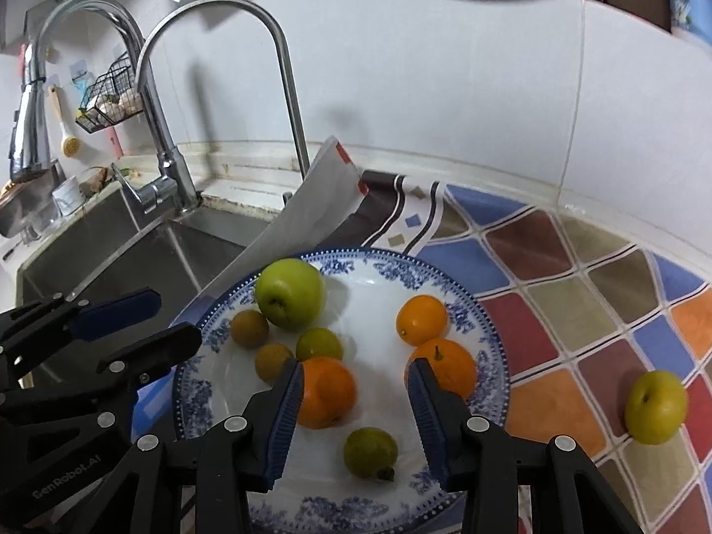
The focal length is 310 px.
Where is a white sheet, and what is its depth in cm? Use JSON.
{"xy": [312, 210], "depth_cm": 27.1}
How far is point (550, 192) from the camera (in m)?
0.241
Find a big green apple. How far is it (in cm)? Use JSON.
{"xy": [291, 293], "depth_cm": 19.4}
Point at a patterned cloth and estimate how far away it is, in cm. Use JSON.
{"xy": [576, 290], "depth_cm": 22.0}
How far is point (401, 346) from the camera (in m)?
0.199
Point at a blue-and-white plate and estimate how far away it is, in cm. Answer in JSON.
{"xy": [352, 528], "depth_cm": 11.4}
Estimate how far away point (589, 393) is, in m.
0.155
